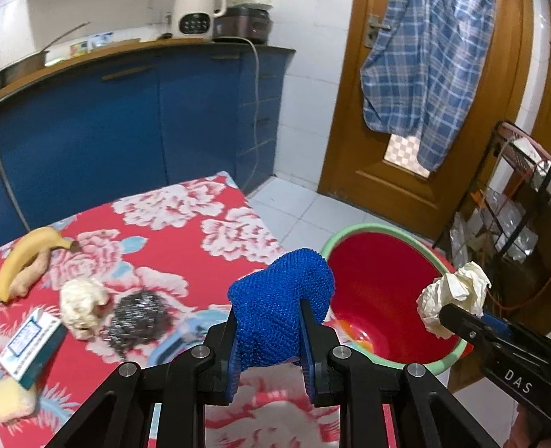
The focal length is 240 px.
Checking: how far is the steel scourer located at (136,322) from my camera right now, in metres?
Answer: 0.168 metres
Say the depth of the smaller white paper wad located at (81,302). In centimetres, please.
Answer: 16.6 centimetres
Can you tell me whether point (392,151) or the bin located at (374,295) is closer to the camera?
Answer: the bin located at (374,295)
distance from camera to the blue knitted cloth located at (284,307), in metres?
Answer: 0.100 metres
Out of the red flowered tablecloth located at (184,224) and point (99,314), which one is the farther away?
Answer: the red flowered tablecloth located at (184,224)
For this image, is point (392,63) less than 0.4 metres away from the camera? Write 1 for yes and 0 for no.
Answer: 0
